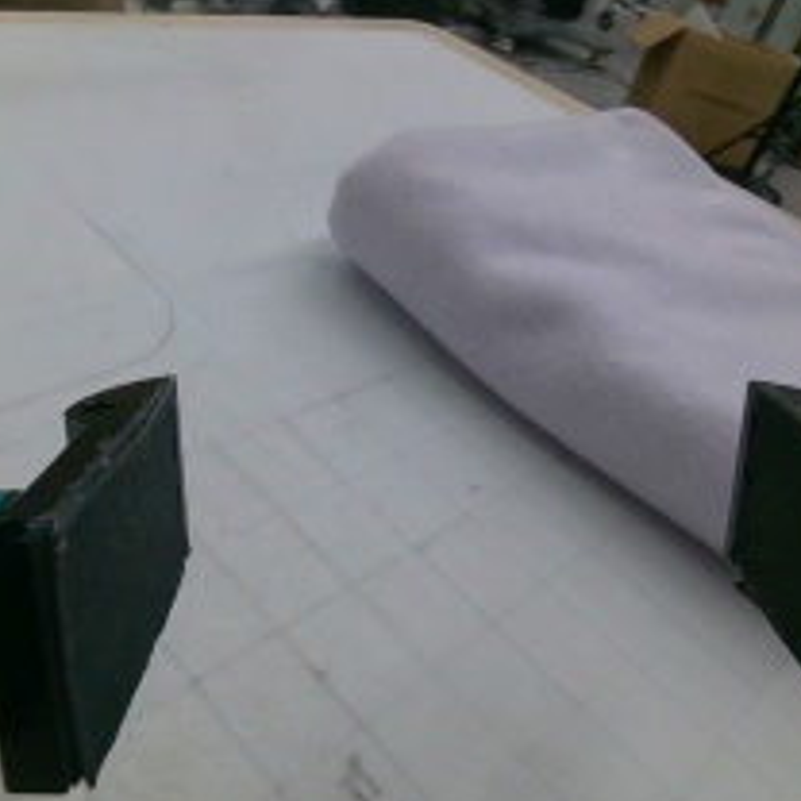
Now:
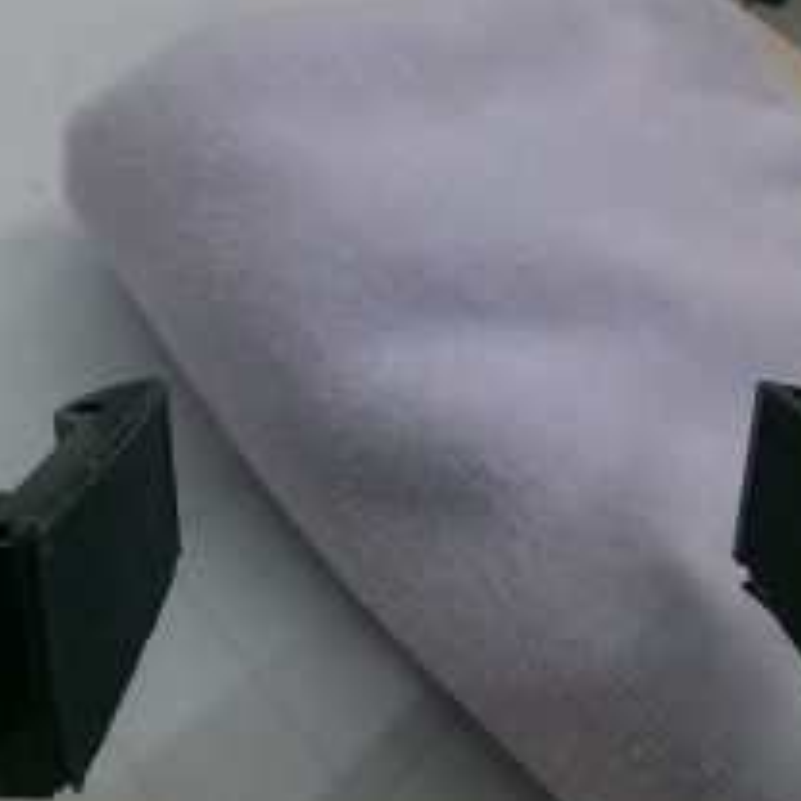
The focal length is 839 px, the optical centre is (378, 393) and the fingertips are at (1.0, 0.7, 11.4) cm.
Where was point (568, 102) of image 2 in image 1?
[585, 179]
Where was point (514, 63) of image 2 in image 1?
[553, 160]
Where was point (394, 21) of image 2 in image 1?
[491, 136]
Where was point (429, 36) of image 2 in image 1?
[508, 144]
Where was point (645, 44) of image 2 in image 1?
[628, 158]
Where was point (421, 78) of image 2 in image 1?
[507, 161]
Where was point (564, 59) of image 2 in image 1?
[580, 161]
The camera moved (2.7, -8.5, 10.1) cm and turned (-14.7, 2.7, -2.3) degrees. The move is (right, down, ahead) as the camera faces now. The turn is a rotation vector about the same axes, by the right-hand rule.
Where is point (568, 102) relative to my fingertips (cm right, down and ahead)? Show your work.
In image 1: (585, 179)
Lens distortion: small
Corrected for the turn = (585, 179) rotated by (14.7, -2.7, 2.3) degrees = (577, -59)
Shift in y = -59 - 102 = -161 px
Pixels from centre = -59 - 393 = -452 px
Depth = (focal length · move down - pixels from centre · move ahead) / shift = (839 · (-8.5) - (-452) · 10.1) / (-161) = (-7131.5 - (-4565.2)) / (-161) = -2566.3 / (-161) = 15.9 cm
Right of the camera = (x - centre x) · depth / focal length = (568 - 378) · 15.9 / 839 = 3.6 cm
Down from the camera = (y - centre y) · depth / focal length = (102 - 393) · 15.9 / 839 = -5.5 cm
From the fingertips = (right, down, depth) - fingertips = (3.6, -5.5, 15.9) - (1.0, 0.7, 11.4) = (2.6, -6.2, 4.5) cm
Between the fingers? no
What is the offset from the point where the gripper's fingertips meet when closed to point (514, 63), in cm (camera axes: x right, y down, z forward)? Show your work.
In image 1: (553, 160)
Lens distortion: small
Corrected for the turn = (553, 160) rotated by (14.7, -2.7, 2.3) degrees = (544, -84)
Shift in y = -84 - 63 = -147 px
Pixels from centre = -84 - 393 = -477 px
Depth = (focal length · move down - pixels from centre · move ahead) / shift = (839 · (-8.5) - (-477) · 10.1) / (-147) = (-7131.5 - (-4817.7)) / (-147) = -2313.8 / (-147) = 15.7 cm
Right of the camera = (x - centre x) · depth / focal length = (514 - 378) · 15.7 / 839 = 2.5 cm
Down from the camera = (y - centre y) · depth / focal length = (63 - 393) · 15.7 / 839 = -6.2 cm
From the fingertips = (right, down, depth) - fingertips = (2.5, -6.2, 15.7) - (1.0, 0.7, 11.4) = (1.5, -6.9, 4.3) cm
Between the fingers? no
